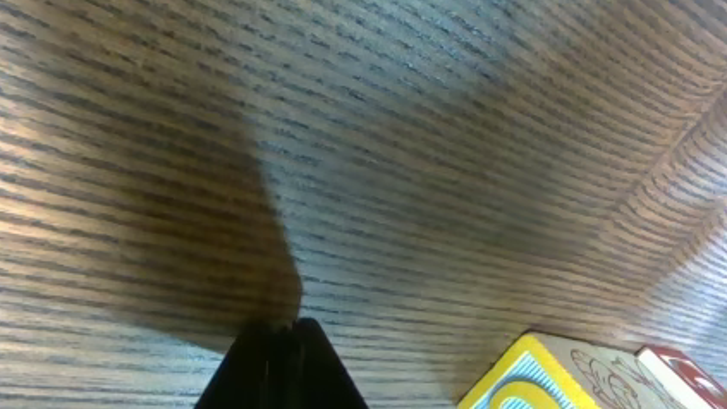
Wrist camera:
1. Is the yellow-faced cube at (542, 406) leftward or rightward of the gripper?
right
2. Report the distance the yellow-faced cube at (542, 406) lies ahead of the fingertips along the gripper's heading. Report lengths in millimetres.
12 mm
